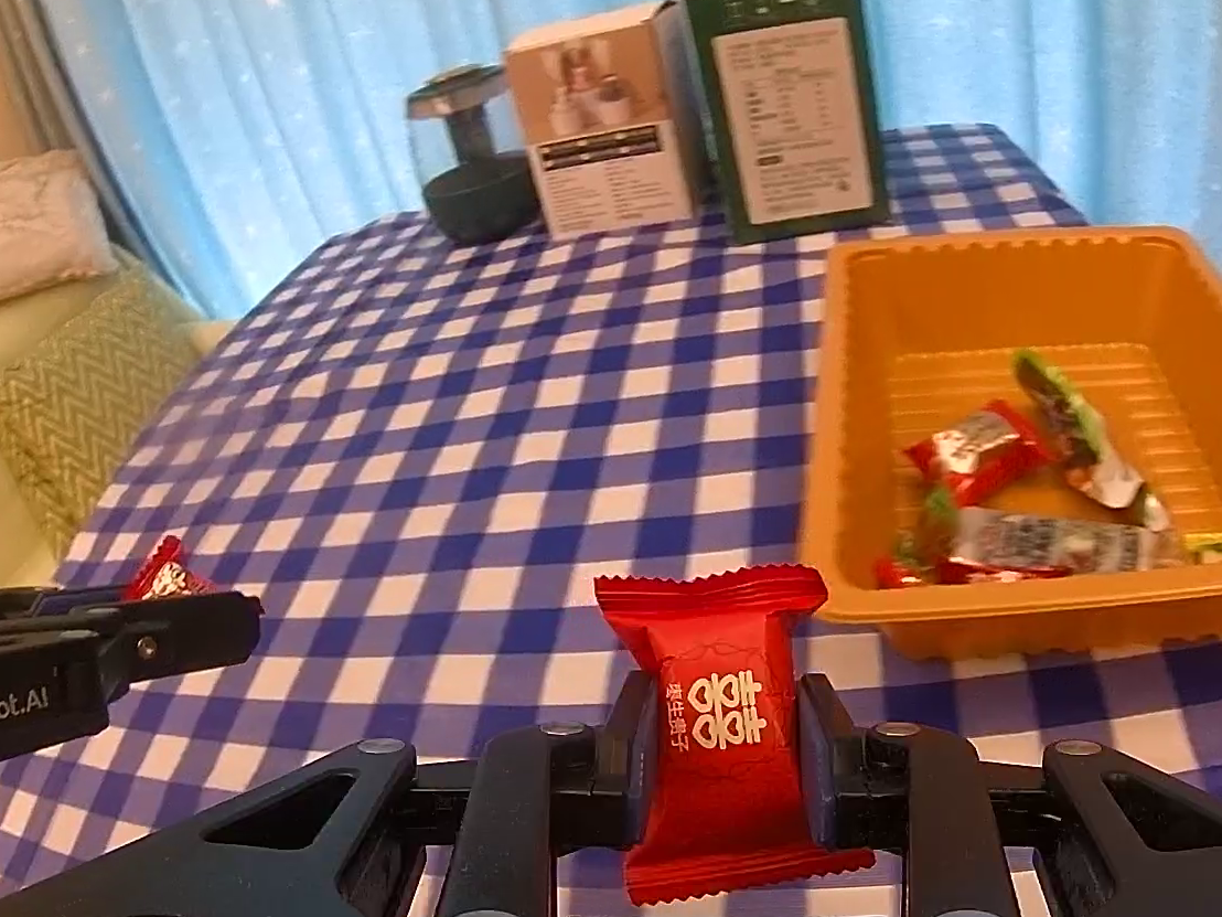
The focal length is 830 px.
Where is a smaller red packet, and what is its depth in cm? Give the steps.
Pixel: (994, 446)
Edge pixels: (959, 422), (996, 489)
Apparent span = √((996 - 959)² + (489 - 422)²) = 77 px
True span ≈ 3.5 cm
Depth = focal length × true span / apparent span = 830 × 3.5 / 77 = 37.7 cm
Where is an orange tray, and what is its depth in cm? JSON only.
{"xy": [926, 321], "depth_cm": 45.7}
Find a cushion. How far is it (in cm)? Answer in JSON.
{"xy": [63, 412], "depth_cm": 103.3}
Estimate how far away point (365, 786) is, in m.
0.077
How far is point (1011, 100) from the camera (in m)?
0.783
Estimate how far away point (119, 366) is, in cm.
111.7
